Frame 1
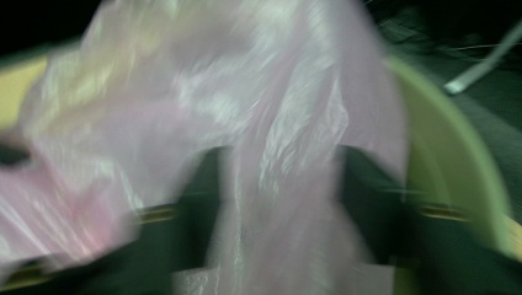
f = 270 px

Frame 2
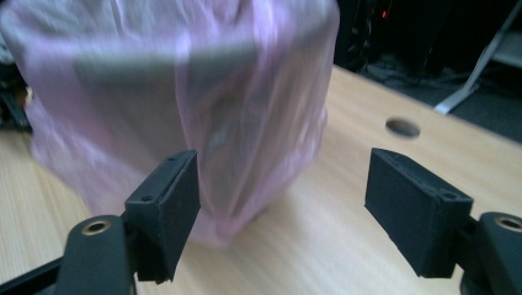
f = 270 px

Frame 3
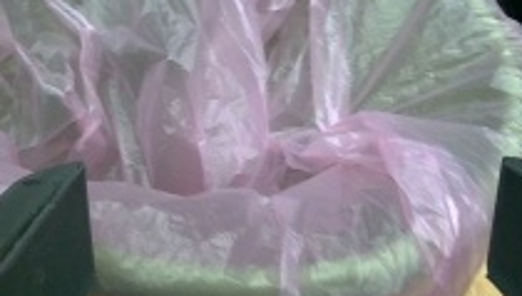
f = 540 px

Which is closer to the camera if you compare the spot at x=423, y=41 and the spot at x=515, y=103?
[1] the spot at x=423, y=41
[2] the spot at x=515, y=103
2

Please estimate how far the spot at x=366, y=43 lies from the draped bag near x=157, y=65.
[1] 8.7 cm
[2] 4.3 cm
1

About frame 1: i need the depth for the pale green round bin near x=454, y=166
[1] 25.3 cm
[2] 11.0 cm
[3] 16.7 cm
3

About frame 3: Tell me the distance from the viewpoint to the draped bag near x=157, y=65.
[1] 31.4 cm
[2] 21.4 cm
2

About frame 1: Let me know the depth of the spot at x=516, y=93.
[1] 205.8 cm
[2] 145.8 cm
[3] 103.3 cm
2

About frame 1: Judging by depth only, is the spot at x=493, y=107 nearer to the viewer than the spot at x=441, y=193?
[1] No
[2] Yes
1

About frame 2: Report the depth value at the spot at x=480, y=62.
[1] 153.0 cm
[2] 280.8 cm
1

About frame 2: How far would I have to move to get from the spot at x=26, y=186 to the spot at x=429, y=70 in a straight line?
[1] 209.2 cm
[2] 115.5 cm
1

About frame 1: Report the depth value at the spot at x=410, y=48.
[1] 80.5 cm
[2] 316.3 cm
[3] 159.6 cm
3

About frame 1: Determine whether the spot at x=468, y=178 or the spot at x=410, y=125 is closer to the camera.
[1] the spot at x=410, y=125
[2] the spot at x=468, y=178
2

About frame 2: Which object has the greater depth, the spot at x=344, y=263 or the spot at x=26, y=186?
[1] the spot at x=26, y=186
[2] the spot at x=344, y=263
1

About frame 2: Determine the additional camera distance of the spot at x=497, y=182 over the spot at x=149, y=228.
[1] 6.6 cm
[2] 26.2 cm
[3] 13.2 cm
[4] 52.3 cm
2

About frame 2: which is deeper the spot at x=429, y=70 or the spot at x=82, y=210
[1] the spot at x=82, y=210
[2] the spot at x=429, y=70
2

